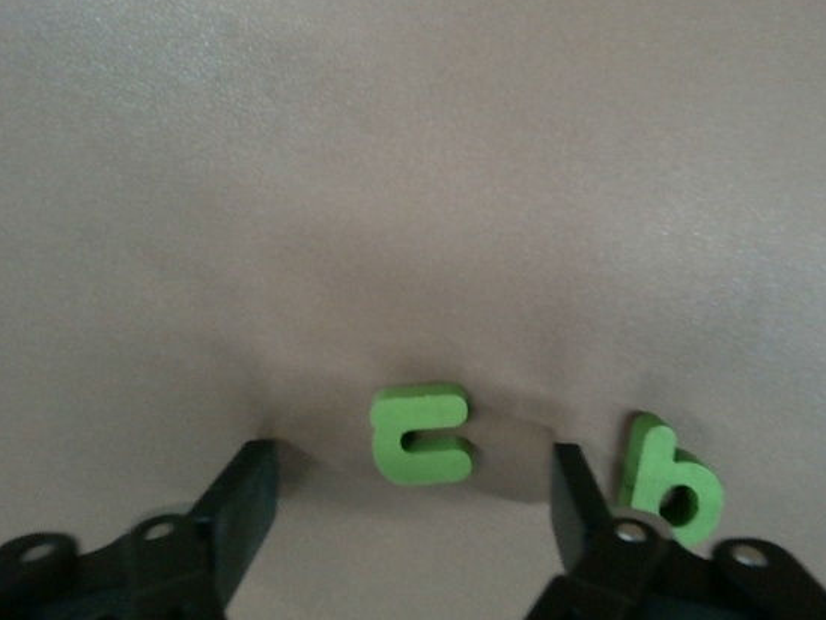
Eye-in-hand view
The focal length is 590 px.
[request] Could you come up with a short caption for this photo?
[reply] Two green letters rest on a plain surface beside a black gripper.
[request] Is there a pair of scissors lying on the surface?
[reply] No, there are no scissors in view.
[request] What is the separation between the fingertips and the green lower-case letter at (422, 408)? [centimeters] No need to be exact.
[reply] 3
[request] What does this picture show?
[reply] It shows two green letter-shaped pieces on a plain greyish-beige surface, with the black fingers of a gripper reaching in from the bottom, one piece between them and the other, shaped like a b, off to the right.
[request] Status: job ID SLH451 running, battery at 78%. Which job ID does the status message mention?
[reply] SLH451
